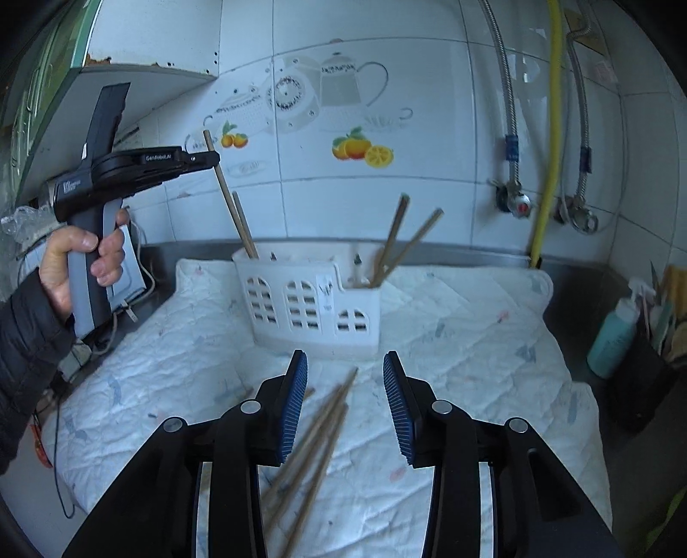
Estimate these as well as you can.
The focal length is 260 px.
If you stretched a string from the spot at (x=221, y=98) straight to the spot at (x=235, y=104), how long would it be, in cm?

4.1 cm

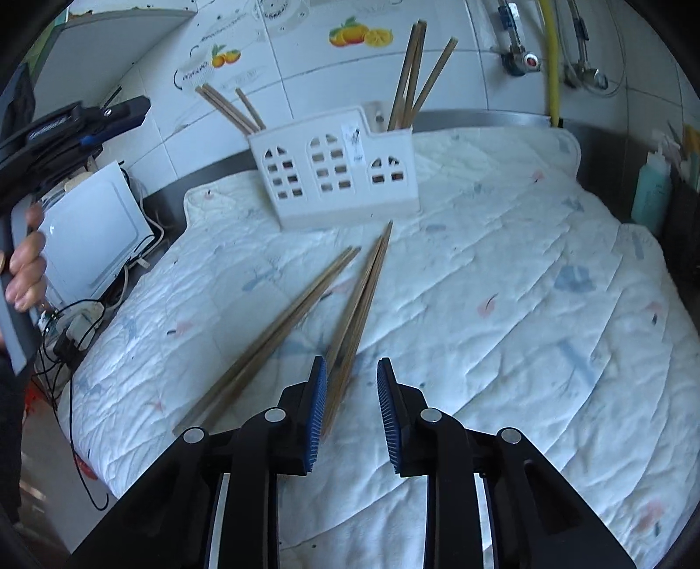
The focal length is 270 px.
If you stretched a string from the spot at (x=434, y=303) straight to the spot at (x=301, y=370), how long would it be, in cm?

11.1 cm

